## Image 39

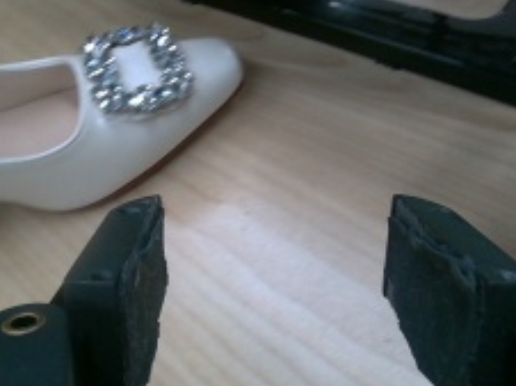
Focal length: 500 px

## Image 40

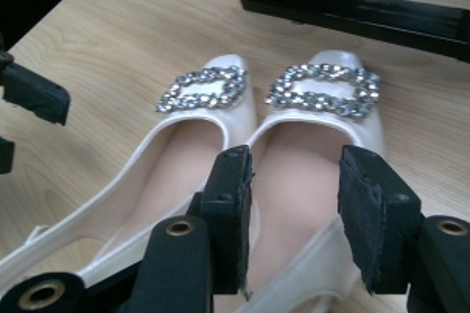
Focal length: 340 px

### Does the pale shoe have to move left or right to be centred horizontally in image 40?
Left

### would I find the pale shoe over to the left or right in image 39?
Left

